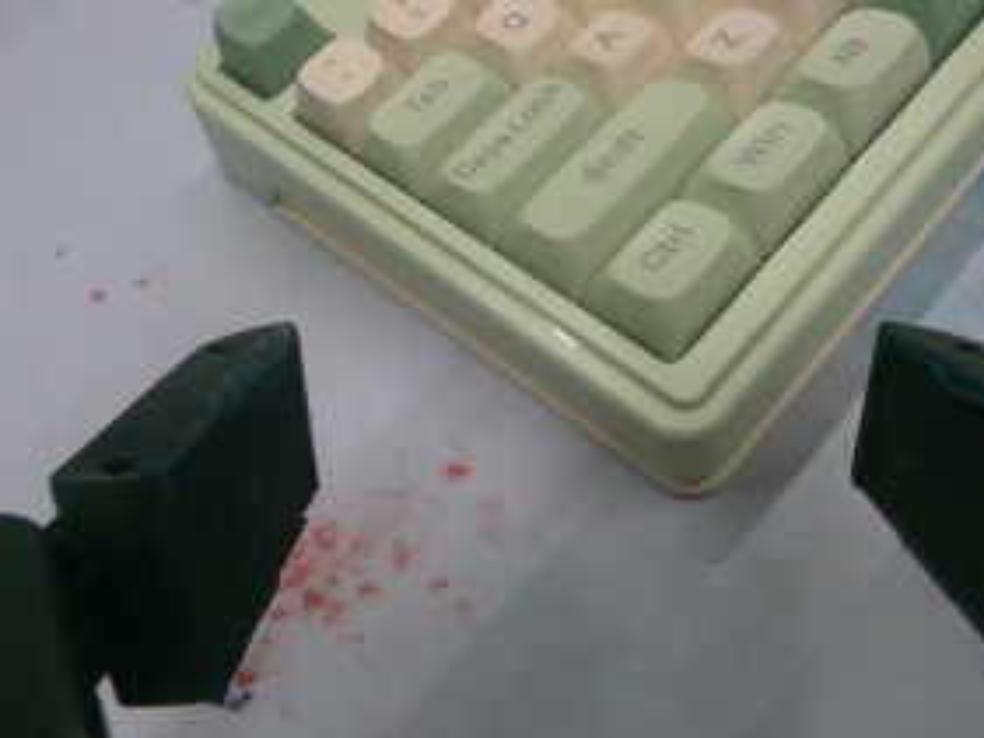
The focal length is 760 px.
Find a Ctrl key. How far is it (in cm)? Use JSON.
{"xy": [674, 274], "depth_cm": 11.0}
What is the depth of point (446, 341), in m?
0.152
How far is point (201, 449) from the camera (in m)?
0.076
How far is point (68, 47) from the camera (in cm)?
24.1
